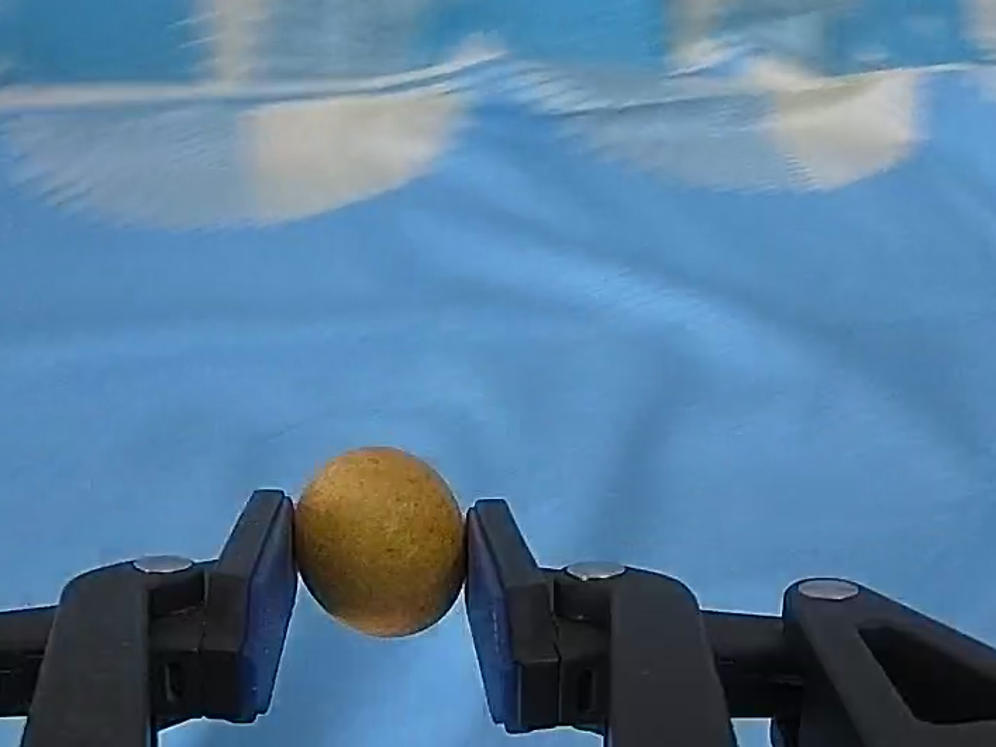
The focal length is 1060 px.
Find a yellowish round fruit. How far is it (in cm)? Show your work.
Location: (381, 522)
Endpoints: (378, 447), (378, 636)
Size in the image = 636 - 447 = 189 px
Actual size: about 2.5 cm
Distance from the camera = focal length * actual size / size in the image = 1060 * 2.5 / 189 = 14.0 cm
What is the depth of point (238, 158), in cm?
55.1
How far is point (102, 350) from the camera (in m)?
0.42
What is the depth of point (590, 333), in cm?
42.4
